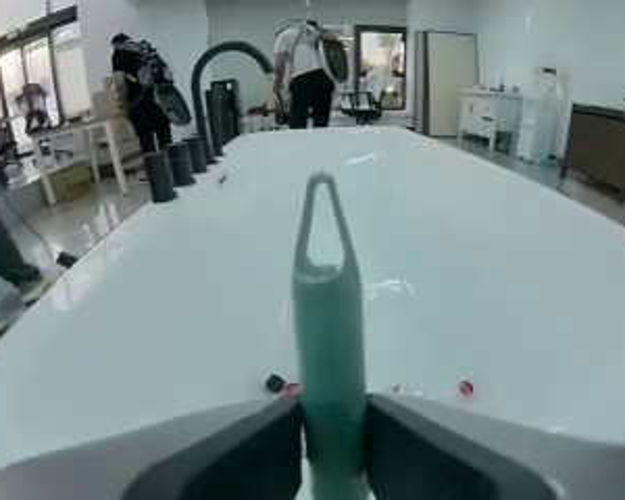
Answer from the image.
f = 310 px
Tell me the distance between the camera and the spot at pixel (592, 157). Around 7 ft
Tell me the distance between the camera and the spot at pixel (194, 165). Around 2 ft
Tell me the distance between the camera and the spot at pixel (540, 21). Around 9 ft
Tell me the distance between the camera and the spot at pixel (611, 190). Around 7 ft
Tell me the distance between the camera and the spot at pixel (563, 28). Around 8 ft
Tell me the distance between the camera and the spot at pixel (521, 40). Around 10 ft
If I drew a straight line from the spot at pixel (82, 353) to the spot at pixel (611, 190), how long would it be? Around 12 ft
